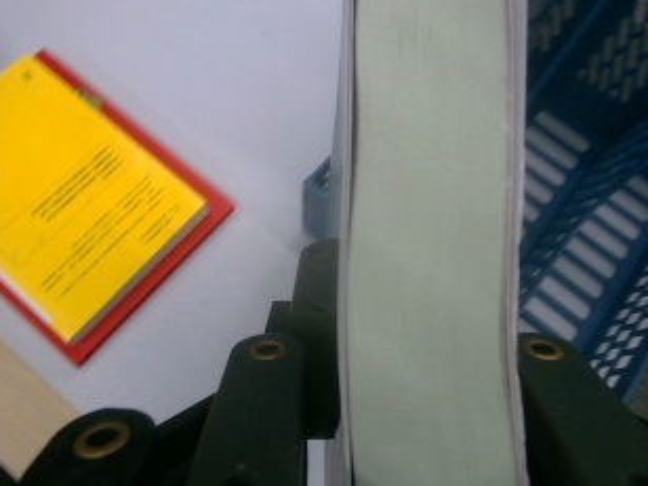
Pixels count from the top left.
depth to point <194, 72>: 44 cm
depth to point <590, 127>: 43 cm
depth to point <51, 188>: 37 cm
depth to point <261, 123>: 43 cm
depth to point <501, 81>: 6 cm
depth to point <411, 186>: 6 cm
